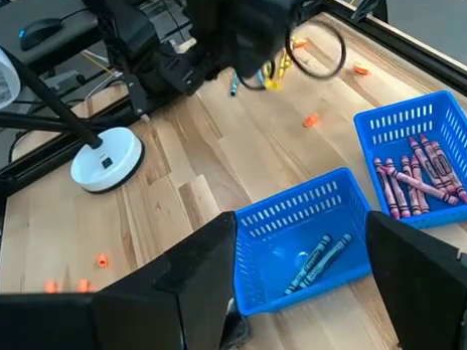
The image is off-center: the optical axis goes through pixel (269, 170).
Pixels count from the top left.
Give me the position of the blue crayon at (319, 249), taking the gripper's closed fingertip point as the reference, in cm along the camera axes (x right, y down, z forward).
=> [3.9, 7.4, 25.9]
